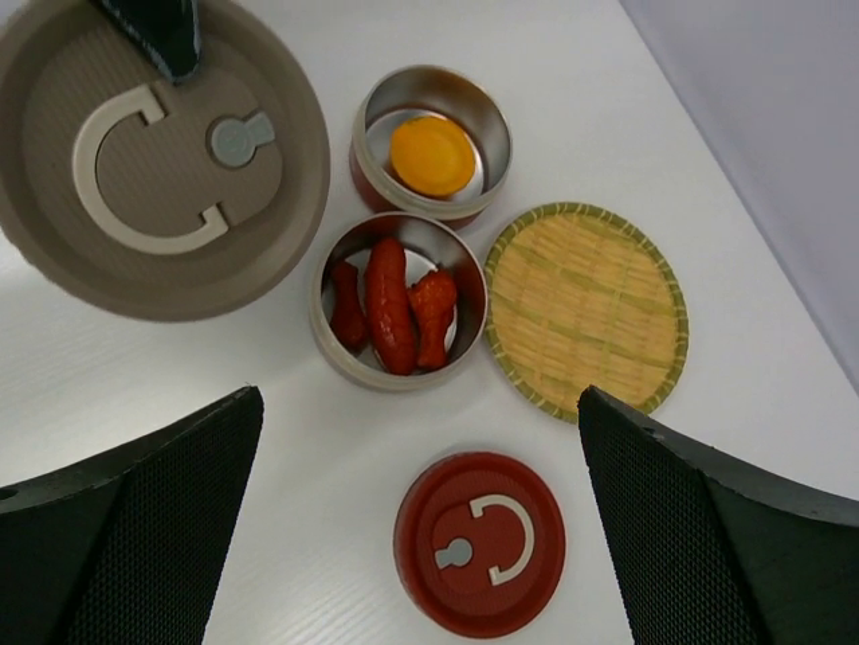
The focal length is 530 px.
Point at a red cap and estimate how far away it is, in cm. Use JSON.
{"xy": [478, 536], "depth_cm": 34.1}
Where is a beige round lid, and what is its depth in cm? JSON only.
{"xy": [163, 200], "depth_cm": 18.5}
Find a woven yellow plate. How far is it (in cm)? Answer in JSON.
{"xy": [585, 298], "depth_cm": 41.9}
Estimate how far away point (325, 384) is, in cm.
35.4
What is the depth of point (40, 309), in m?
0.318
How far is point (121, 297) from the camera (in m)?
0.184
